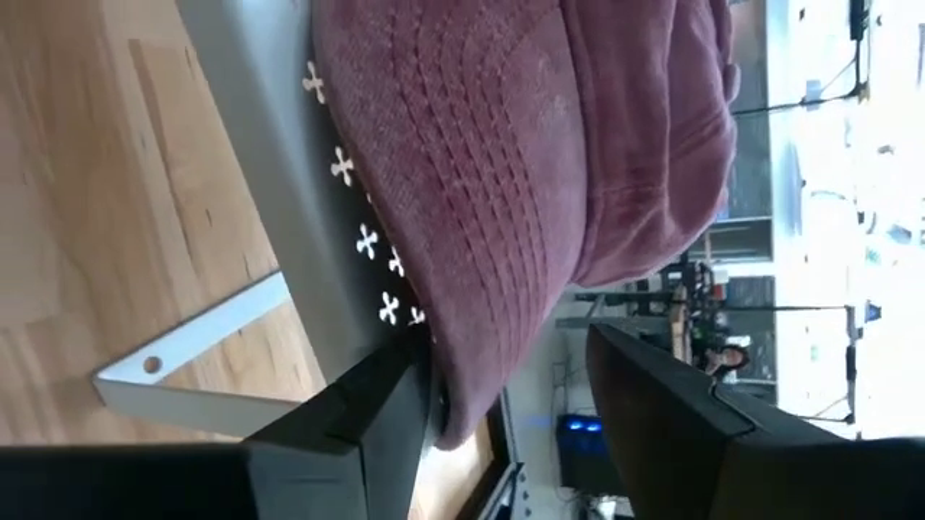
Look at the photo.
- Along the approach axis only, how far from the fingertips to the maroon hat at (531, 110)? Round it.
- 0.02 m or so.
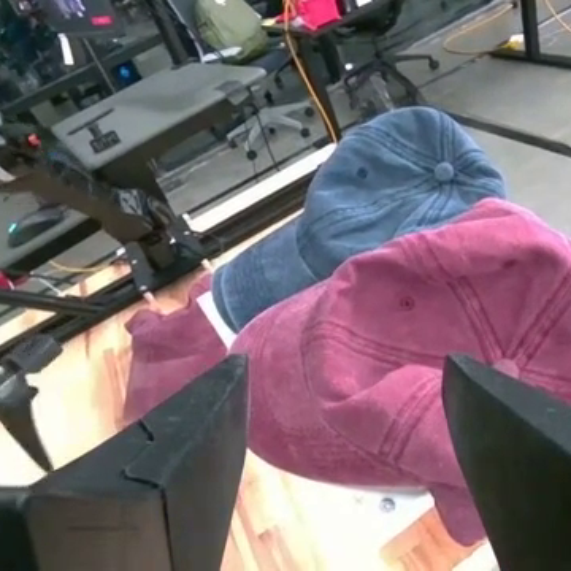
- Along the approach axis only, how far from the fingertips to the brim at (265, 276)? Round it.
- 0.30 m or so.
